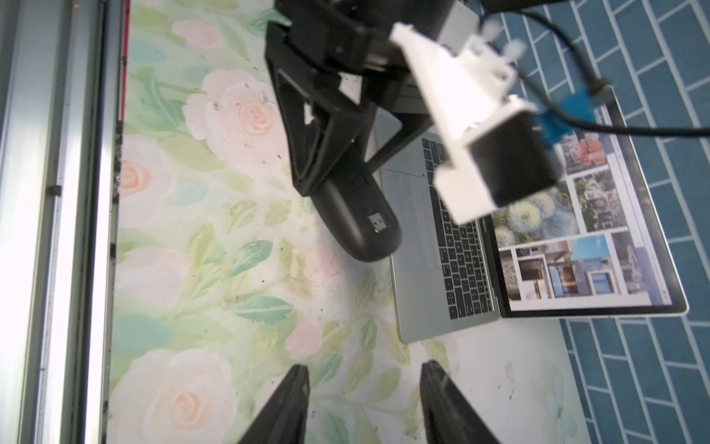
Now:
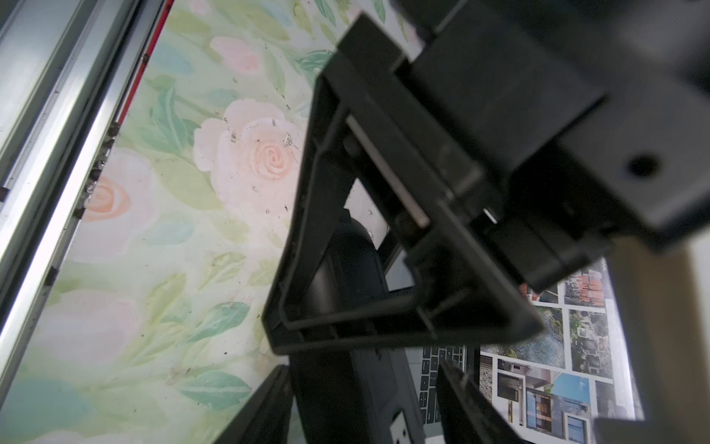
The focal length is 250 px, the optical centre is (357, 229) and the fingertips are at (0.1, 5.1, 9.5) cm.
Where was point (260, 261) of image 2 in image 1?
[270, 204]
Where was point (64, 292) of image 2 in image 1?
[126, 251]
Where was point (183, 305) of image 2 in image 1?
[217, 248]
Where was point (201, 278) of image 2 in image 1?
[225, 226]
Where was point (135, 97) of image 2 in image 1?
[126, 92]
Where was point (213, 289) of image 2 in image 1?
[238, 233]
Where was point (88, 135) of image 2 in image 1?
[103, 133]
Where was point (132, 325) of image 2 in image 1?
[183, 269]
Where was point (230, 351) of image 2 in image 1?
[266, 279]
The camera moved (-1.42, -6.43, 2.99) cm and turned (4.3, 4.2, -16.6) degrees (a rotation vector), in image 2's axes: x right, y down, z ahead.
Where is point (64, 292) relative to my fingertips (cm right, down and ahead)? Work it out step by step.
Same point in image 1: (126, 251)
Lens distortion: small
With the camera's turn undone = (126, 251) rotated by (-4.3, -4.2, 16.6) degrees = (91, 197)
Disparity in y = 197 - 292 = -95 px
Pixels from centre = 197 - 229 = -32 px
Depth = (focal length * move down - pixels from centre * move ahead) / disparity = (250 * (-6.43) - (-32) * 2.99) / (-95) = (-1607.5 - (-95.68)) / (-95) = -1511.82 / (-95) = 15.9 cm
Right of the camera ≈ -18.8 cm
Down from the camera ≈ 3.7 cm
From the fingertips = (right, down, depth) - fingertips = (-18.8, 3.7, 15.9) - (0.1, 5.1, 9.5) = (-18.9, -1.4, 6.4) cm
Would closing now pinch that exact spot? no
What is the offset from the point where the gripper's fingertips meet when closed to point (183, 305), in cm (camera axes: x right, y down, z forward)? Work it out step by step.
Same point in image 1: (217, 248)
Lens distortion: small
With the camera's turn undone = (217, 248) rotated by (-4.3, -4.2, 16.6) degrees = (189, 222)
Disparity in y = 222 - 305 = -83 px
Pixels from centre = 222 - 229 = -7 px
Depth = (focal length * move down - pixels from centre * move ahead) / disparity = (250 * (-6.43) - (-7) * 2.99) / (-83) = (-1607.5 - (-20.93)) / (-83) = -1586.57 / (-83) = 19.1 cm
Right of the camera ≈ -13.4 cm
Down from the camera ≈ 5.4 cm
From the fingertips = (right, down, depth) - fingertips = (-13.4, 5.4, 19.1) - (0.1, 5.1, 9.5) = (-13.5, 0.3, 9.6) cm
Would closing now pinch that exact spot? no
